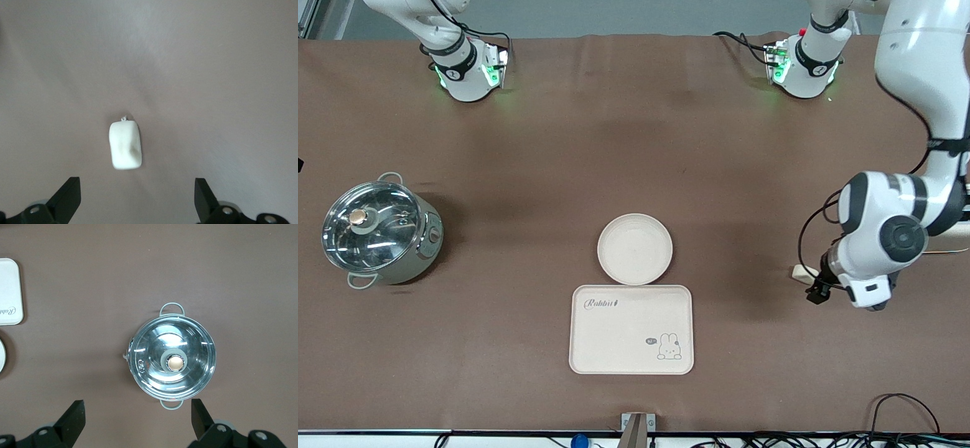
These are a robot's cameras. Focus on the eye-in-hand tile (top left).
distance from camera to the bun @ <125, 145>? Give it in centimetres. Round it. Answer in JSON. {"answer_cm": 24}
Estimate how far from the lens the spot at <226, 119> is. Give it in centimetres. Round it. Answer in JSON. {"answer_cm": 26}
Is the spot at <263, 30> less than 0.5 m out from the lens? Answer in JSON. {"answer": true}
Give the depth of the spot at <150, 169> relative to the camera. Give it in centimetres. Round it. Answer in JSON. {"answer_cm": 28}
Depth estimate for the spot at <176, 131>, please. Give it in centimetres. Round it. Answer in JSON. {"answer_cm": 27}
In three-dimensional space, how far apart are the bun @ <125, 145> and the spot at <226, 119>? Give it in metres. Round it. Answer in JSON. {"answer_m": 0.14}
